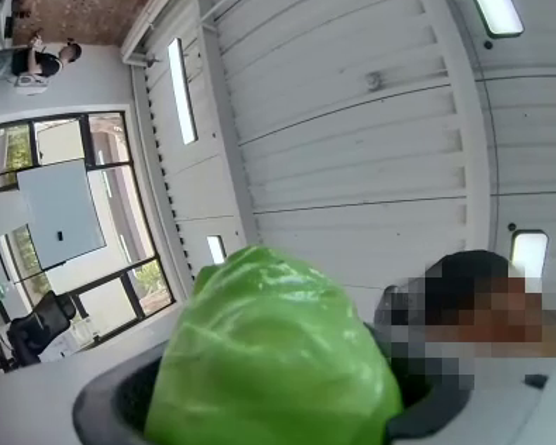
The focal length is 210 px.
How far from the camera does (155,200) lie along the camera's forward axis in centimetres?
317.0

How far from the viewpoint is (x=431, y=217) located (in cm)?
131.8

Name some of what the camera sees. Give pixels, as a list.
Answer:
- green cabbage (275,387)

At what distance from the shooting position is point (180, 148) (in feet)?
9.075

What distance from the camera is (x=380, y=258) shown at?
5.298 ft

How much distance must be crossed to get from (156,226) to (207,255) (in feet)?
3.412

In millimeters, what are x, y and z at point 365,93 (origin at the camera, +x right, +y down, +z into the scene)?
(627, -922, 1335)

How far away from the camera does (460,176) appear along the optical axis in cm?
113.8

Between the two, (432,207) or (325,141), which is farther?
(325,141)

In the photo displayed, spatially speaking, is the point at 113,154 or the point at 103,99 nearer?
the point at 103,99

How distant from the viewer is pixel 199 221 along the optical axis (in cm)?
297.7

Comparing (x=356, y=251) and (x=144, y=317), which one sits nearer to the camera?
(x=356, y=251)

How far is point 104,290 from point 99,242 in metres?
1.051

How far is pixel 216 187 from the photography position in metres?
2.533

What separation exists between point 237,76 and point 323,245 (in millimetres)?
1882

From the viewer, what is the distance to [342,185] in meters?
1.637

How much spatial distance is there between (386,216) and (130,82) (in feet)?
13.284

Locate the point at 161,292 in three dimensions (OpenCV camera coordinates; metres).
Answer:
(-2.099, 1.256, 3.416)
